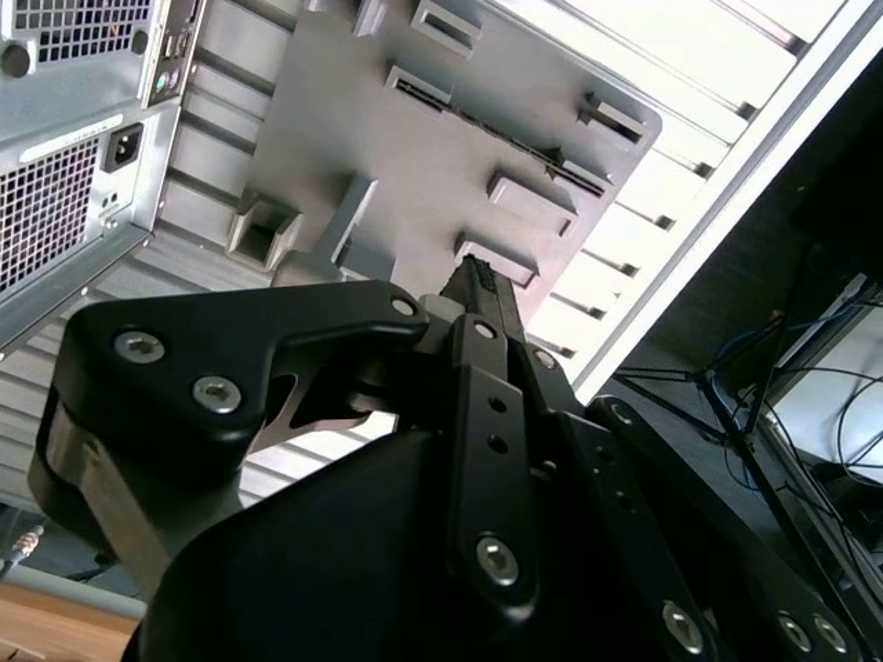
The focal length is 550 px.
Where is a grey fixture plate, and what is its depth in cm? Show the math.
Location: (501, 88)
Edges: (276, 83), (605, 209)
Size in the image = √((605 − 276)² + (209 − 83)²) = 352 px
Real size ≈ 21.8 cm
Distance from the camera = focal length × real size / size in the image = 550 × 21.8 / 352 = 34.1 cm
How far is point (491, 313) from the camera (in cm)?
14.3
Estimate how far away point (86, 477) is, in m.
0.080
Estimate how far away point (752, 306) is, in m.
1.306
